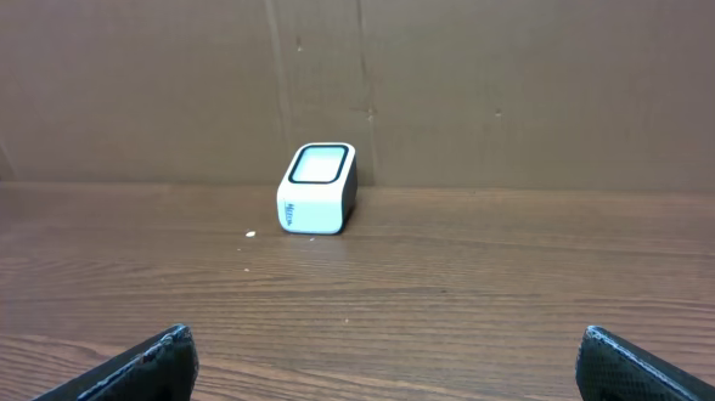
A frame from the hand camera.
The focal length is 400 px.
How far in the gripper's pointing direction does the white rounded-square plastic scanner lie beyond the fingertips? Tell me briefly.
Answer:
Something like 40.9 centimeters.
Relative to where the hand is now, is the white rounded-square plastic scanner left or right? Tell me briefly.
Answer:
Left.
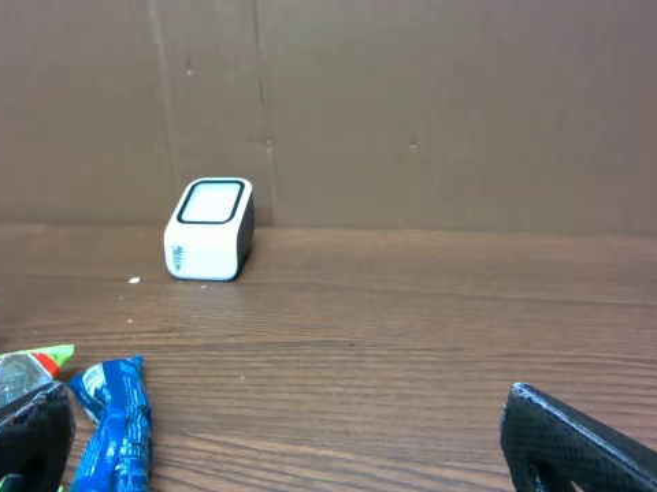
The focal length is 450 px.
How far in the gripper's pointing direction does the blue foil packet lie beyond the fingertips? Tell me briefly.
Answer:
Something like 16.6 centimeters.
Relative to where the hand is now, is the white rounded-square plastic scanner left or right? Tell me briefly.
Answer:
Left.
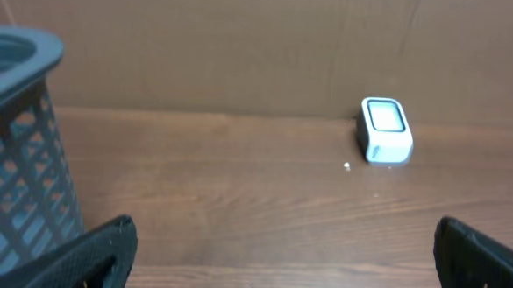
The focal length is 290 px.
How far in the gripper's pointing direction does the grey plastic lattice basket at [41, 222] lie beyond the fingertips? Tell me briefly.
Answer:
Something like 12.0 centimeters.
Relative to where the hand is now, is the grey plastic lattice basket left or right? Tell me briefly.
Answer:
Left.
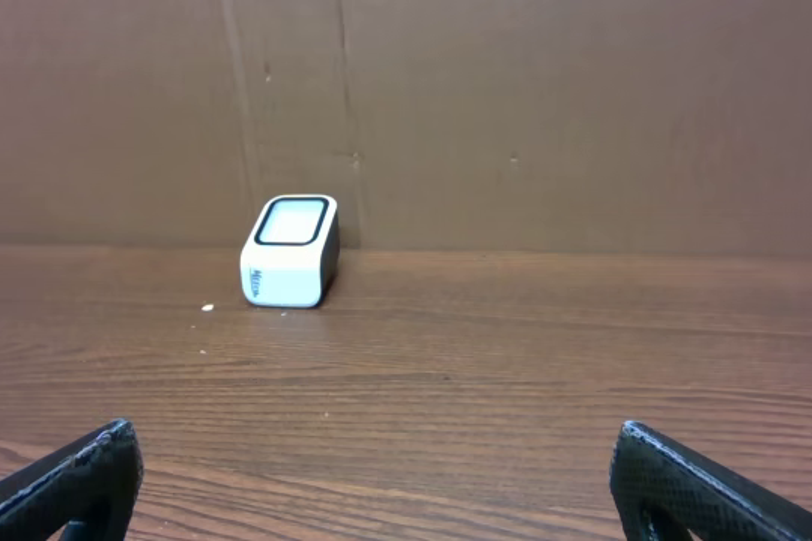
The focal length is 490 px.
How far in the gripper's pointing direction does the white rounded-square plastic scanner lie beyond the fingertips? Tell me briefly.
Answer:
Something like 40.9 centimeters.
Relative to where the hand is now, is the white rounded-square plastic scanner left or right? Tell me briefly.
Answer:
Left.
